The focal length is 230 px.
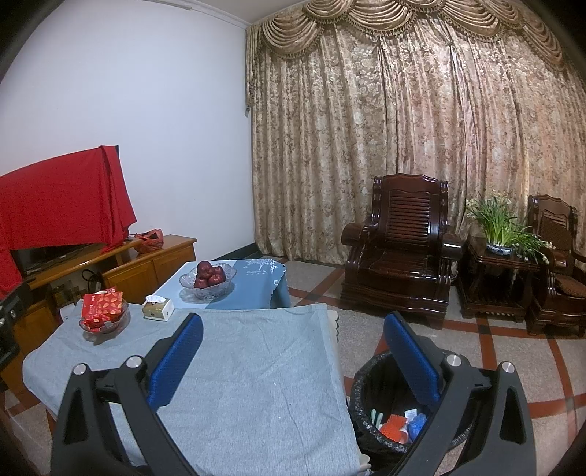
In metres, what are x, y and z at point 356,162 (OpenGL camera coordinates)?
(0.640, 0.882, -2.096)

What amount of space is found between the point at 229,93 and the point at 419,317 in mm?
3083

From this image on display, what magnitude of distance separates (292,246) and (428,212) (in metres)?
1.609

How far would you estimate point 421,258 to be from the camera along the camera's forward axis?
159.4 centimetres

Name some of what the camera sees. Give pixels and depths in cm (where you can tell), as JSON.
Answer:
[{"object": "blue cloth", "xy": [256, 286], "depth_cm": 105.5}, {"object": "patterned gold curtains", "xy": [421, 147], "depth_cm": 168.6}, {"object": "dark wooden armchair", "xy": [403, 256], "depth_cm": 166.0}, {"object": "low table", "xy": [238, 366], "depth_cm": 55.6}, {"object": "trash bin", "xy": [370, 403]}]

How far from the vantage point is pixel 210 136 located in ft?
7.047

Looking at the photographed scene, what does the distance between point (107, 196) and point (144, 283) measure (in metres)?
0.671

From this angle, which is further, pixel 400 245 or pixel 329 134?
pixel 329 134

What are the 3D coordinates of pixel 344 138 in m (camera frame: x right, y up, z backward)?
(0.535, 1.159, -2.107)

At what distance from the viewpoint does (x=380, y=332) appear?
1.346 m

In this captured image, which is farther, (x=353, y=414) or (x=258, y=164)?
(x=258, y=164)

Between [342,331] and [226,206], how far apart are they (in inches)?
74.98

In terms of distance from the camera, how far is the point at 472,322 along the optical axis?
1.224 meters

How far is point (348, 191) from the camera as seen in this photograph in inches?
89.54

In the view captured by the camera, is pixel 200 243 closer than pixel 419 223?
No

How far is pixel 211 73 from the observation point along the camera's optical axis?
6.266 feet

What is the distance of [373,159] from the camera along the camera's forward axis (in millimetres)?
1978

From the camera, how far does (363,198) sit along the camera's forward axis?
7.108 ft
